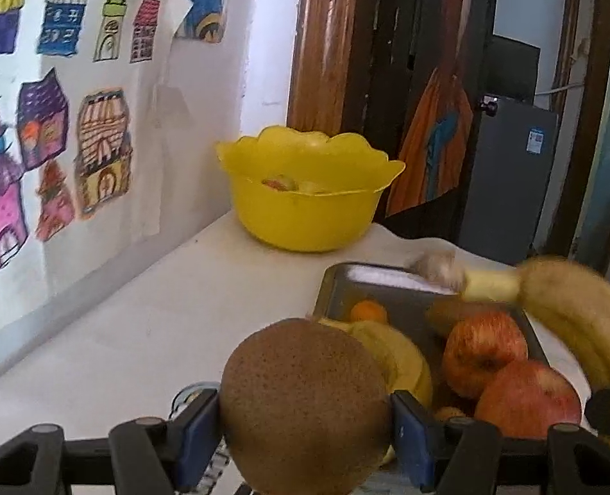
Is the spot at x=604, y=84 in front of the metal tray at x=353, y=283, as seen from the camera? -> no
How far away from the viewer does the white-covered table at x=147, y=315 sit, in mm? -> Depth: 386 millimetres.
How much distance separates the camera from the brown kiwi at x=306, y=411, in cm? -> Close to 12.2 centimetres.
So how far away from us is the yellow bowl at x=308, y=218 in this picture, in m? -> I'd say 0.504 metres.
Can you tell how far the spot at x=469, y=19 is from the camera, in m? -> About 1.142 metres.
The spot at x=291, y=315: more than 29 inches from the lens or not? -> no
